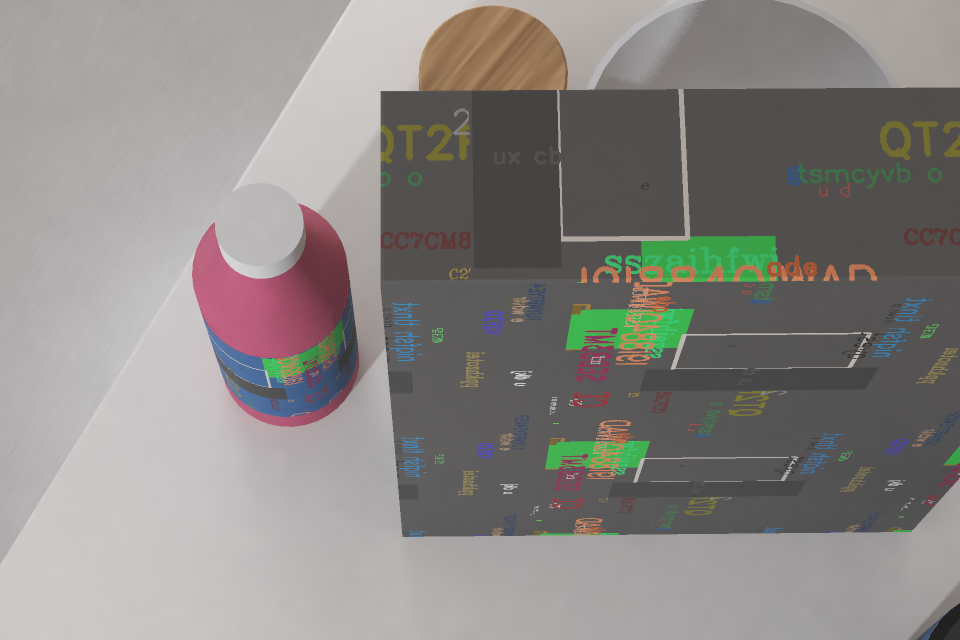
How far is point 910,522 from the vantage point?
0.862 m

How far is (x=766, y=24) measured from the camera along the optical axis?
0.921 metres

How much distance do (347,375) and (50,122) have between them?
1051mm

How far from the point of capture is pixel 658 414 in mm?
709

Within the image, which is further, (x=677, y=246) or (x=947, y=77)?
(x=947, y=77)

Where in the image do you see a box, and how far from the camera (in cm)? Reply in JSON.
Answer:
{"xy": [671, 309], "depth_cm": 60.8}

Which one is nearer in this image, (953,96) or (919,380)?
(953,96)

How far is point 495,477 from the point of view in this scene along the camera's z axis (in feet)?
2.575

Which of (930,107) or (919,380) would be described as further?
(919,380)

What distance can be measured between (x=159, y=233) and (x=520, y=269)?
1.275 metres

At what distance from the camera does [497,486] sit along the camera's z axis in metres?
0.798

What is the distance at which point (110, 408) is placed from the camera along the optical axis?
2.920 feet

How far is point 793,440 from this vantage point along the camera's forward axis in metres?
0.742

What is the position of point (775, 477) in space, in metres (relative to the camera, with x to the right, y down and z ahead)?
(0.105, 0.056, 0.790)

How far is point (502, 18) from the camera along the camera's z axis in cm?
89.9

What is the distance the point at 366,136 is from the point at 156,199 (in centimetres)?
93.6

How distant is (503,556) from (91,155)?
1057mm

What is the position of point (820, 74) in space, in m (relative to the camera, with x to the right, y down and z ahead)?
(0.142, -0.102, 0.923)
